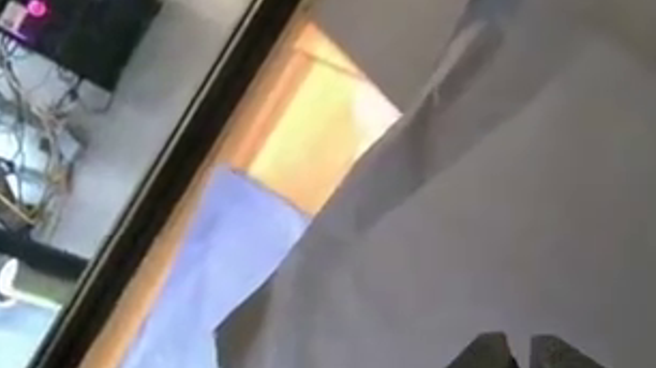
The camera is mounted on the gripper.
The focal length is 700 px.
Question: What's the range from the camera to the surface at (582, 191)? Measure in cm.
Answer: 24.2 centimetres.

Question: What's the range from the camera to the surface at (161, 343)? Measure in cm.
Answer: 40.7 centimetres.

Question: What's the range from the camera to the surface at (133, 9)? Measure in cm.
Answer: 314.9 centimetres.

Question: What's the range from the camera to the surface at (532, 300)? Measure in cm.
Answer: 23.7 centimetres.

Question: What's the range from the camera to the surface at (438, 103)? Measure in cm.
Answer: 32.0 centimetres.

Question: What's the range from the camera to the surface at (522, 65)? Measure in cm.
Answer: 29.2 centimetres.

